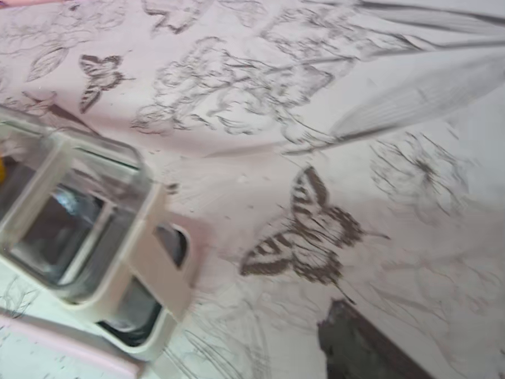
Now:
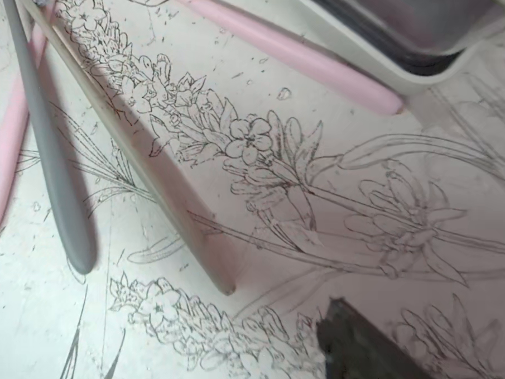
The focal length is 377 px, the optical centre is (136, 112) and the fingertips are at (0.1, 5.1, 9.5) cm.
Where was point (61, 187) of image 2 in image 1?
out of view
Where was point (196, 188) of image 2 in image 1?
out of view
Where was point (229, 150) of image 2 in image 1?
out of view
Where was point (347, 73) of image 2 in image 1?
[100, 356]
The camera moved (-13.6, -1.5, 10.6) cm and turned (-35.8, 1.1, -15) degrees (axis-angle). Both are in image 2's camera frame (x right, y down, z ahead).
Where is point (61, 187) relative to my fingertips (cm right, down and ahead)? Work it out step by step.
Same point in image 1: out of view, so can't triangulate
Estimated depth: about 19.1 cm
Right of the camera: about -3.8 cm
Down from the camera: about 3.6 cm
Offset = (right, down, depth) - fingertips = (-3.8, 3.6, 19.1) - (0.1, 5.1, 9.5) = (-3.9, -1.5, 9.6) cm
Between the fingers? no
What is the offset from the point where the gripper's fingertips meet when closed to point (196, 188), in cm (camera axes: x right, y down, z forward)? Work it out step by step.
Same point in image 1: out of view, so can't triangulate
Estimated depth: about 18.4 cm
Right of the camera: about 2.9 cm
Down from the camera: about 3.5 cm
Offset = (right, down, depth) - fingertips = (2.9, 3.5, 18.4) - (0.1, 5.1, 9.5) = (2.8, -1.6, 8.9) cm
Between the fingers? no
